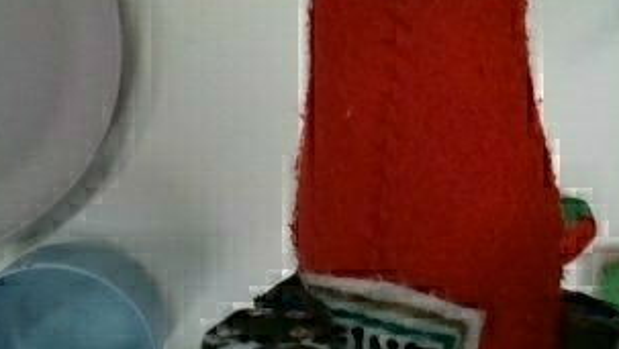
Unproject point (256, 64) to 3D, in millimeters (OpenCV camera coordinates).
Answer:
(-32, -66, 376)

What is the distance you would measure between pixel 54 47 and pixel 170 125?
81 mm

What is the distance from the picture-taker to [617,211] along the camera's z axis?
1.140 feet

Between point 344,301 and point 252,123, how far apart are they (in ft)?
0.840

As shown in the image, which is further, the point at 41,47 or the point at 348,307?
the point at 41,47

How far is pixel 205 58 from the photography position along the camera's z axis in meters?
0.377

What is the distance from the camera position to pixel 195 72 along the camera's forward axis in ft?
1.237

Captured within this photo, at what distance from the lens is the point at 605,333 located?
126mm

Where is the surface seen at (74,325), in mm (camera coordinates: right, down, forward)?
(-141, 91, 376)

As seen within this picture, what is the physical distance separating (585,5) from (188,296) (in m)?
0.284

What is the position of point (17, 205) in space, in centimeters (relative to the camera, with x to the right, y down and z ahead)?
(-16.9, 1.8, 36.4)

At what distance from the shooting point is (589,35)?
362 millimetres

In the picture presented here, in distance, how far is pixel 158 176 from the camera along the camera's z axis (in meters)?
0.375

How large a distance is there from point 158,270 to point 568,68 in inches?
10.31

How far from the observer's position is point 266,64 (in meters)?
0.376

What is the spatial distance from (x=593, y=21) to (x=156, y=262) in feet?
0.941

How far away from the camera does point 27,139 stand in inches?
14.54

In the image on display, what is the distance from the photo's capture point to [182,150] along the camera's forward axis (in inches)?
14.81

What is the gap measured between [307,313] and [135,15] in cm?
29.5

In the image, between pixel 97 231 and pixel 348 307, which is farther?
pixel 97 231

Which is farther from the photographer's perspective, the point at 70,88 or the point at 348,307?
the point at 70,88
